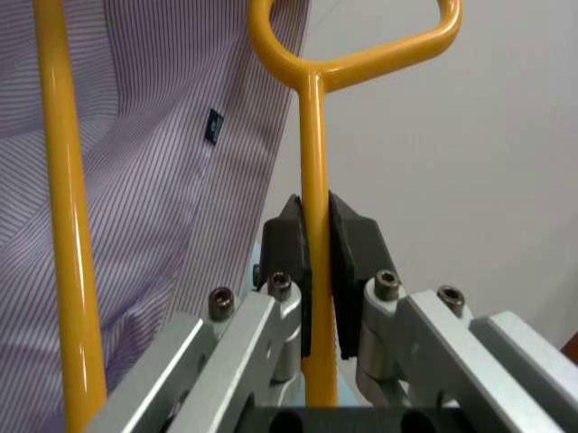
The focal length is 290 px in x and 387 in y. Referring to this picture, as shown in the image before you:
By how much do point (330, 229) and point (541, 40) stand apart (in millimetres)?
728

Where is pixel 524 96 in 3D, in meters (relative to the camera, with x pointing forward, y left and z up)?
(0.583, -0.476, 0.183)

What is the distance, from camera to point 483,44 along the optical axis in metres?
0.58

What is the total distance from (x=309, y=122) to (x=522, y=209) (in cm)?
64.1

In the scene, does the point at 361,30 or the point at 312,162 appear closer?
the point at 312,162

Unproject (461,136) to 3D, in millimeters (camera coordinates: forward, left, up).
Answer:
(576, -344, 121)

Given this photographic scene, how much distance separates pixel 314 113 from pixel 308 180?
23 millimetres

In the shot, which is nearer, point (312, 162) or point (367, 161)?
point (312, 162)

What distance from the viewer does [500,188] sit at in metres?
0.58

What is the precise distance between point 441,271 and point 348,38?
1.266ft

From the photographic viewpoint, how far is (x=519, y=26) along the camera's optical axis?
0.58 metres

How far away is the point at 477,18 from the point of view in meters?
0.58

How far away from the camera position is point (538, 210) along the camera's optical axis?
0.58 meters

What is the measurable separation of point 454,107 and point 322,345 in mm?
596

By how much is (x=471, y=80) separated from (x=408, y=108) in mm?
138

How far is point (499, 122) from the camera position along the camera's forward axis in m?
0.58

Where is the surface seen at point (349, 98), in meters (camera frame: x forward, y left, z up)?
(0.574, -0.122, 0.176)

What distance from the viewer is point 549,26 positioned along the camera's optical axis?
23.01 inches

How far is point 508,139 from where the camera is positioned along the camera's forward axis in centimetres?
58.1

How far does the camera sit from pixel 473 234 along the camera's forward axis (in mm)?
570
